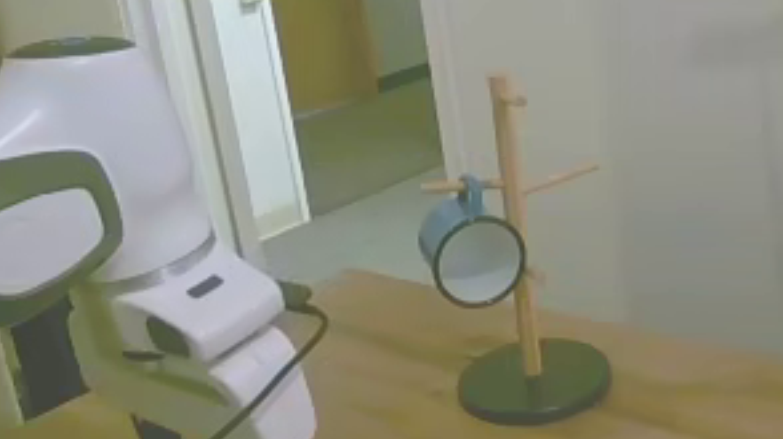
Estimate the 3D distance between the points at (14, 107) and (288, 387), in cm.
21.5
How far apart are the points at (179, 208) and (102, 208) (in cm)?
6.0
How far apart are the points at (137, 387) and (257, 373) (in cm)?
12.8
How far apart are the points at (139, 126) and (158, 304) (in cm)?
10.2
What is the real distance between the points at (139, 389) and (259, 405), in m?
0.126
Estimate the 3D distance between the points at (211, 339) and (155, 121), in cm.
12.6
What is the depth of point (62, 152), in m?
0.545
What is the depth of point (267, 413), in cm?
59.5
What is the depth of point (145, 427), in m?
0.706
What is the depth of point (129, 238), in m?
0.584
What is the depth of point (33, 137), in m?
0.542
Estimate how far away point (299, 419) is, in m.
0.612
